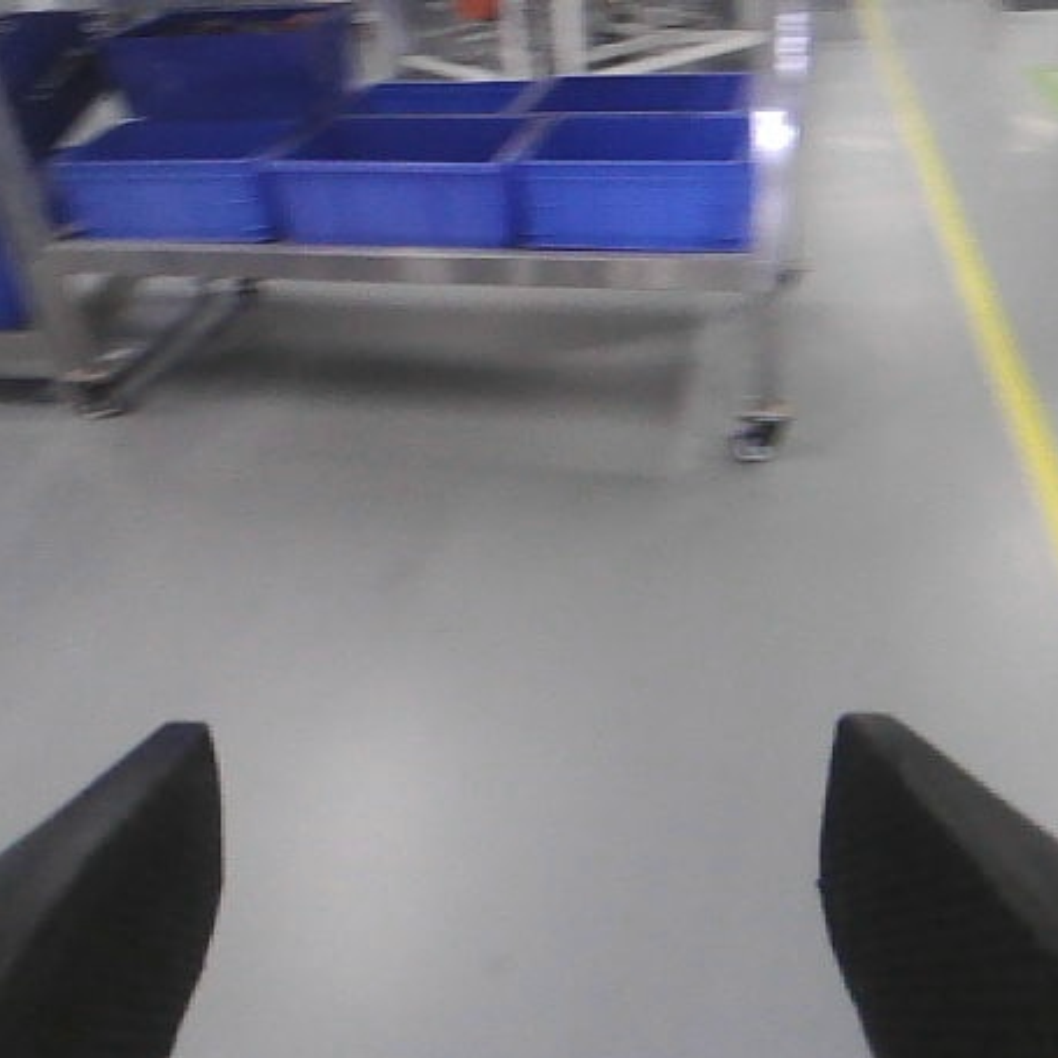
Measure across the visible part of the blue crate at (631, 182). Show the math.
Real span ≈ 40.7 cm
Edge pixels: (519, 182), (752, 182)
Apparent span = 752 − 519 = 233 px
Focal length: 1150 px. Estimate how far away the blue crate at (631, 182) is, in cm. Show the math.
Depth = focal length × real span / apparent span = 1150 × 40.7 / 233 = 200.9 cm
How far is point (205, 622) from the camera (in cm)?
185.0
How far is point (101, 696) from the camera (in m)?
1.714
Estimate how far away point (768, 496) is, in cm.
205.2
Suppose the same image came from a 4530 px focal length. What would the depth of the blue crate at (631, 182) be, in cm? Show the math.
Depth = focal length × real span / apparent span = 4530 × 40.7 / 233 = 791.3 cm
